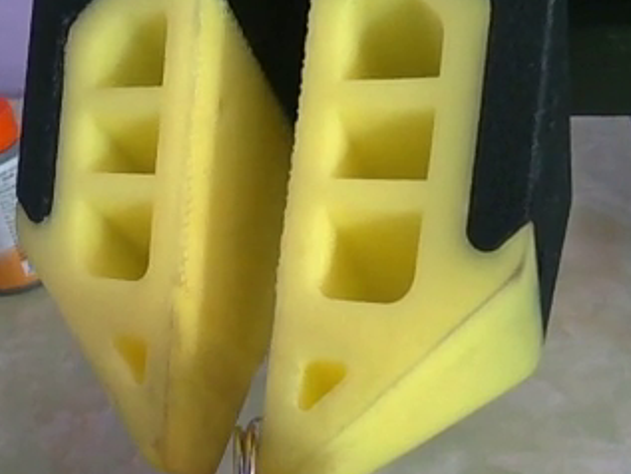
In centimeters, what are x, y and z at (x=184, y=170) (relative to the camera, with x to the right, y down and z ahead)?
(-1.6, -0.8, 9.3)

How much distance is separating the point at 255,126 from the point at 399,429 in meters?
0.048

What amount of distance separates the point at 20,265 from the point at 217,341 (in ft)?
1.270

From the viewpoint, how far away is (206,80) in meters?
0.097

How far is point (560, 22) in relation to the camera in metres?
0.083

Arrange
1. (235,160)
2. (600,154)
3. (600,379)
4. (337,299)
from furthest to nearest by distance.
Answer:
(600,154), (600,379), (235,160), (337,299)

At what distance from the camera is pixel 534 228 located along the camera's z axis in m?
0.080

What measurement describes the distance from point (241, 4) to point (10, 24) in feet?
2.467

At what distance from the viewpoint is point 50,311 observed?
44.3 cm

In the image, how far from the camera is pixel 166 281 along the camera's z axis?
0.303 feet

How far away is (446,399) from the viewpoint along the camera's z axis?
0.088m

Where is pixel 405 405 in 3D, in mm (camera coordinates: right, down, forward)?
(9, 18, 85)

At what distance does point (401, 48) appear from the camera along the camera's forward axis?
0.303 feet

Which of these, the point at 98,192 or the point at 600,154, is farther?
the point at 600,154

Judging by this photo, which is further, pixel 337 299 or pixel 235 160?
pixel 235 160

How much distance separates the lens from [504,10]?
81 millimetres

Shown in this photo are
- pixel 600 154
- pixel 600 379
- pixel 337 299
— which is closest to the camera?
pixel 337 299

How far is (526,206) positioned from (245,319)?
4.6 centimetres

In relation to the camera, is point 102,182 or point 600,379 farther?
point 600,379

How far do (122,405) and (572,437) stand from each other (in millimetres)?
278

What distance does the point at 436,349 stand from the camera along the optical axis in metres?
0.080

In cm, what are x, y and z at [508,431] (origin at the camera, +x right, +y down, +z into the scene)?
(8.1, 8.2, 33.9)
